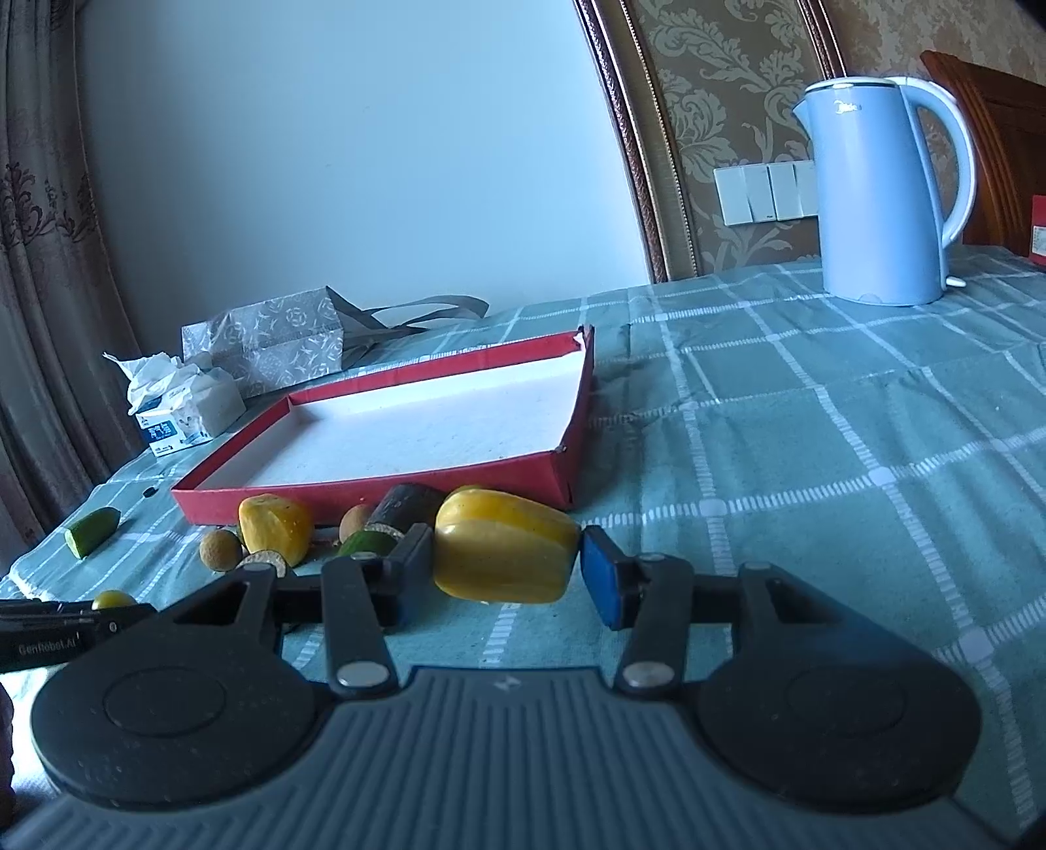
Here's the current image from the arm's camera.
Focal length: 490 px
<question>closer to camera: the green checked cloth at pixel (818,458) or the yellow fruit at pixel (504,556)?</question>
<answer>Should be the yellow fruit.</answer>
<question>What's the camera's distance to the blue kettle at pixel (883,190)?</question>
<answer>32.0 centimetres, roughly.</answer>
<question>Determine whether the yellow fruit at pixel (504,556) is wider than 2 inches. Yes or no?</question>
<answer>no</answer>
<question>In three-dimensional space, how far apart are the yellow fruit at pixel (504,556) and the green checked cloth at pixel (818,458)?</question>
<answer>Somewhere around 18.1 centimetres.</answer>
